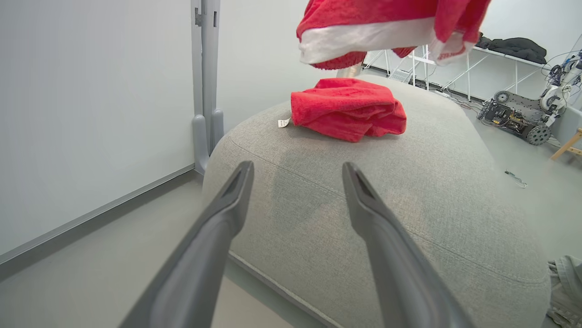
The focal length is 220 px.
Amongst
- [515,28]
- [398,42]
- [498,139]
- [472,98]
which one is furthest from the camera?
[472,98]

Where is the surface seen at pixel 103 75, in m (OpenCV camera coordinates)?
(-0.350, -0.150, 0.396)

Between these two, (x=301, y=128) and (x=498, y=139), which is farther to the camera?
(x=498, y=139)

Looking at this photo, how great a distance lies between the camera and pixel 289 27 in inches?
31.74

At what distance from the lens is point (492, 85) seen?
2.845m

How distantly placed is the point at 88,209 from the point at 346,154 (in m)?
0.559

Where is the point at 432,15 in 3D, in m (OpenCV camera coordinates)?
(0.110, -0.111, 0.170)

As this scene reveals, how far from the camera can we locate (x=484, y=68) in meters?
2.862

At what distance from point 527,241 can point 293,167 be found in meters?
0.328

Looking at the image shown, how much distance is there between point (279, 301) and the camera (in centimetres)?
47.4

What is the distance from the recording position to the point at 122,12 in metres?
0.381

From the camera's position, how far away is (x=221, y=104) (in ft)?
2.256

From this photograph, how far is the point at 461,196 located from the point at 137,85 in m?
0.621

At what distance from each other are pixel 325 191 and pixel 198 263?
0.859ft

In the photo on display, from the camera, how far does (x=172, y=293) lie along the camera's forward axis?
52mm

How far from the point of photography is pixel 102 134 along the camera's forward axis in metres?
0.435

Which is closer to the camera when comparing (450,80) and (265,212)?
(265,212)

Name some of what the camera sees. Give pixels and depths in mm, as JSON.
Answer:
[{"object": "folded garment", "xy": [348, 109], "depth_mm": 343}]
